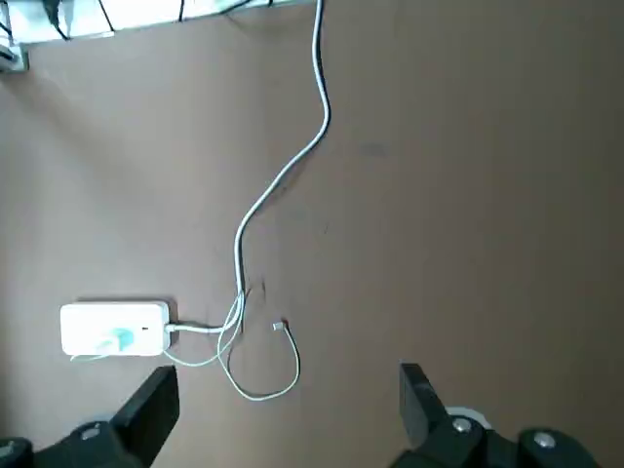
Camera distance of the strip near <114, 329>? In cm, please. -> About 63.8 centimetres
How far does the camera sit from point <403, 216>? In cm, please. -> About 62.6 centimetres
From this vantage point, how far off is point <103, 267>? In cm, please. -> About 66.4 centimetres
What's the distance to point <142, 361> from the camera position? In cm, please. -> About 66.6 centimetres
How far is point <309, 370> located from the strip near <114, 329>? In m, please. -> About 0.339 metres
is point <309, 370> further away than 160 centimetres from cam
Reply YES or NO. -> NO
